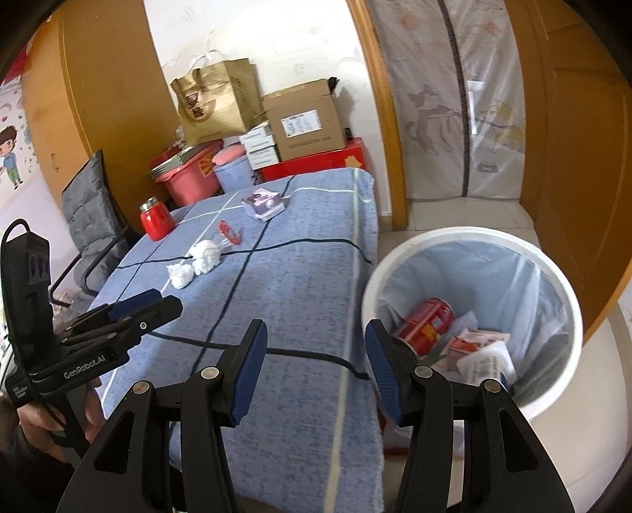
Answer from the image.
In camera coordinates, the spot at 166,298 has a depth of sixteen centimetres.
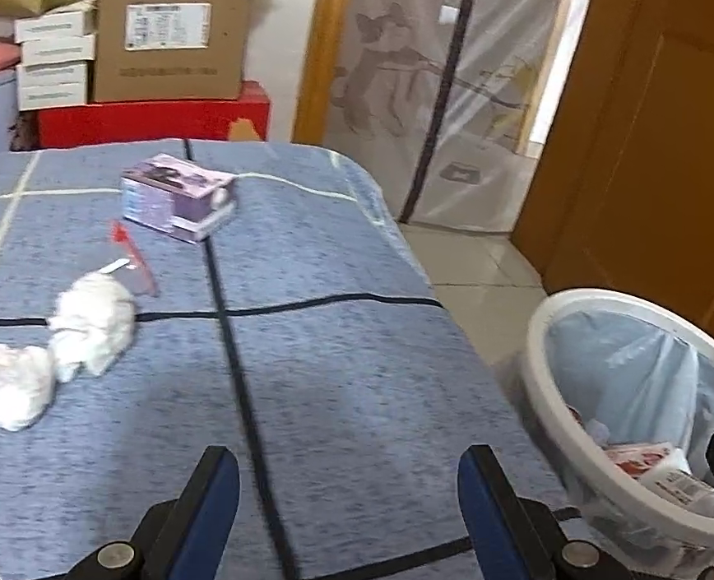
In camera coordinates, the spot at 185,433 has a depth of twenty-one centimetres.
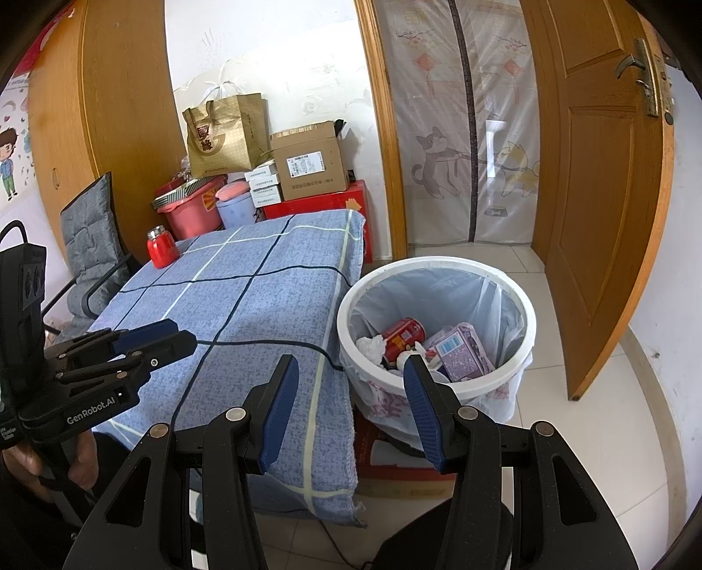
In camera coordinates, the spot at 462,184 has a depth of one hundred twenty-three centimetres.
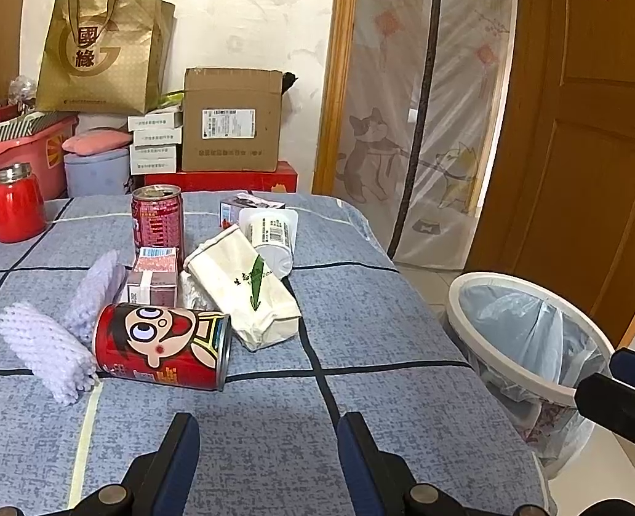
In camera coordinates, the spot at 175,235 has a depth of thirty-four centimetres.
